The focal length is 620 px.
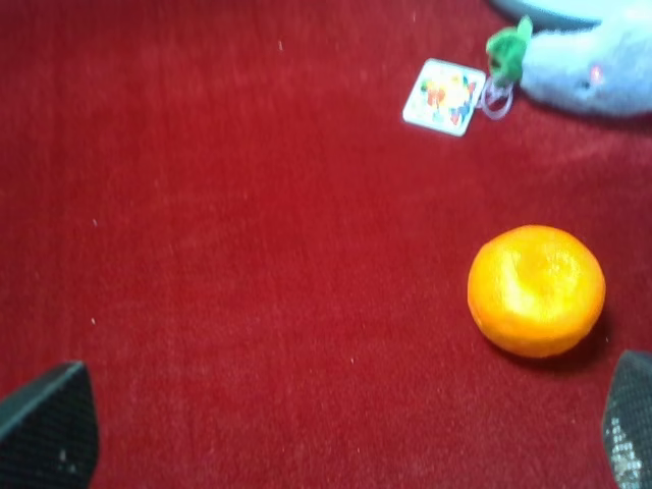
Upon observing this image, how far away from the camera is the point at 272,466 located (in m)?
0.344

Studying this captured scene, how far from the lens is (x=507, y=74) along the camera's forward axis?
17.76 inches

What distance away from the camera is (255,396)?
0.362 m

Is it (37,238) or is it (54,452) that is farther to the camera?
(37,238)

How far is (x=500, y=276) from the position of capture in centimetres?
34.1

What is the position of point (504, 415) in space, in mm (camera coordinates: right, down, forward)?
(99, 95, 355)

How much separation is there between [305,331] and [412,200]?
0.120 m

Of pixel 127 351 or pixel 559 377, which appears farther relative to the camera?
pixel 127 351

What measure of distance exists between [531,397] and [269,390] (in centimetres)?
15.2

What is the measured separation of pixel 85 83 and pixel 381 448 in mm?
352

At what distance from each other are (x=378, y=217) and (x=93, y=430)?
13.28 inches

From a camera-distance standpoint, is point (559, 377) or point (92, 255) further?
point (92, 255)

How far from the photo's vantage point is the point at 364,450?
346mm

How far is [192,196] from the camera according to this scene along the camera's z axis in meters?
0.430

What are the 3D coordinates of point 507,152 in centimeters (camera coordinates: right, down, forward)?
(12.6, -6.9, 44.4)

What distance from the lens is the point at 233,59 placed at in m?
0.492

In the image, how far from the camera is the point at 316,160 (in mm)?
444

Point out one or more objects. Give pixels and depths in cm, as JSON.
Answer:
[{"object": "square tag", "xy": [444, 97], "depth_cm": 47.0}]
